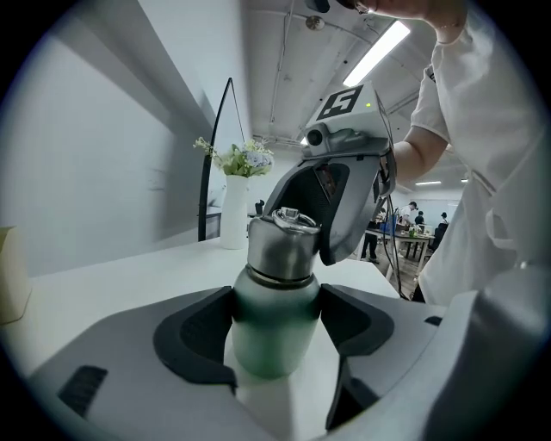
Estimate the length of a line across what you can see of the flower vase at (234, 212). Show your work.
Real span ≈ 8.3 cm
Opposite edges: (222, 211), (247, 213)
Span in pixels = √((247 - 222)² + (213 - 211)²) = 25 px
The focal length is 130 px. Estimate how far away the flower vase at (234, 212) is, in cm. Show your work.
Depth = focal length · real span / span in pixels = 130 · 8.3 / 25 = 43.2 cm
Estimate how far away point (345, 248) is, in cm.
7.3
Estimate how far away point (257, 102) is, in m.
2.31
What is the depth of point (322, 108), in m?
0.13
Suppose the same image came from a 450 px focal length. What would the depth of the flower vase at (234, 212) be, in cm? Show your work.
Depth = focal length · real span / span in pixels = 450 · 8.3 / 25 = 149.4 cm
